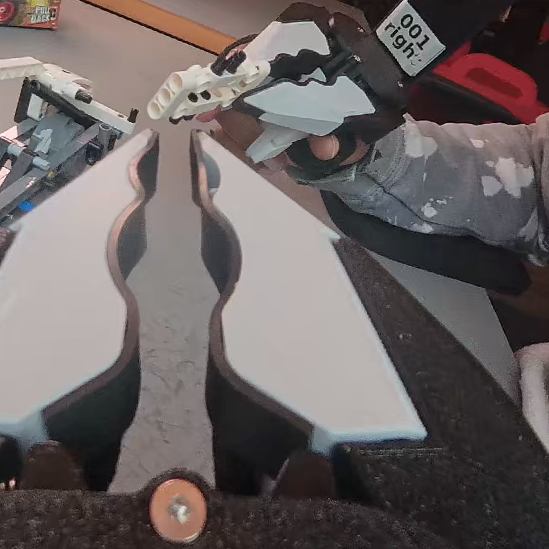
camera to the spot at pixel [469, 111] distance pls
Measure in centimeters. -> Somewhere near 100.4 centimeters.
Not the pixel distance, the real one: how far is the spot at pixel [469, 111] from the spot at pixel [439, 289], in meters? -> 0.705 meters
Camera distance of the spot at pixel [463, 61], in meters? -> I'd estimate 1.049 meters.
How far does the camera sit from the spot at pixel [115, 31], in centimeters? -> 60.9 centimeters, roughly.
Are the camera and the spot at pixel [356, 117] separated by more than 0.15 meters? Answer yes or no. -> yes
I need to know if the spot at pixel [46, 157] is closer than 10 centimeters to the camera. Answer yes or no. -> no
